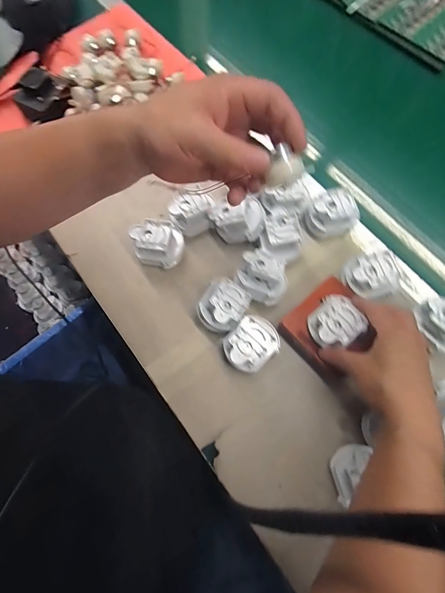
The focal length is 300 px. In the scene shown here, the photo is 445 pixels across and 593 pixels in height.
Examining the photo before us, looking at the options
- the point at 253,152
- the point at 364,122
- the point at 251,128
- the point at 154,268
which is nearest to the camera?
the point at 253,152

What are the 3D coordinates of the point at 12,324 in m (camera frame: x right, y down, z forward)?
(-0.510, 0.070, 0.702)

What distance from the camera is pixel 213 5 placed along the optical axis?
904mm

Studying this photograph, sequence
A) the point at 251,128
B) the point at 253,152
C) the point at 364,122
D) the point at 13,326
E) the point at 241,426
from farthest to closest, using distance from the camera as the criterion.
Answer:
the point at 364,122, the point at 13,326, the point at 241,426, the point at 251,128, the point at 253,152

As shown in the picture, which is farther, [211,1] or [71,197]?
[211,1]

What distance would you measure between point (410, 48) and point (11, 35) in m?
0.77

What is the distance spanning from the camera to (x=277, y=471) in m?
0.33

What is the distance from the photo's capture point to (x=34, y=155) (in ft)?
0.88

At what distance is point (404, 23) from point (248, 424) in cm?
78.6

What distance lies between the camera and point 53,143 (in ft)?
0.85

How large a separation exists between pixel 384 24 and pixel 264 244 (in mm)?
542

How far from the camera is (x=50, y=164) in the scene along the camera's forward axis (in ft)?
0.89

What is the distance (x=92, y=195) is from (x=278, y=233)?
233 millimetres

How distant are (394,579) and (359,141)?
3.200 feet

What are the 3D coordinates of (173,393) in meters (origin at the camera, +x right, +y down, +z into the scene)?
(-0.065, 0.129, 0.387)

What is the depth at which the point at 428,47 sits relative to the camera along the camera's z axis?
59.8 cm

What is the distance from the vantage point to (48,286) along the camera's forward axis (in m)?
0.71

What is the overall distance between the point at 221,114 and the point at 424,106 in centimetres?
73.3

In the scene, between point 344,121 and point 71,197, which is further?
point 344,121

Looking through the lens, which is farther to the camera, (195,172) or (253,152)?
(195,172)

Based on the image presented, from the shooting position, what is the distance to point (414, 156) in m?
0.89

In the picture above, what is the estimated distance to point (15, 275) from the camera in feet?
2.27

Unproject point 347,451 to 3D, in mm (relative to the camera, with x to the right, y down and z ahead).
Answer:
(142, 180, 345)
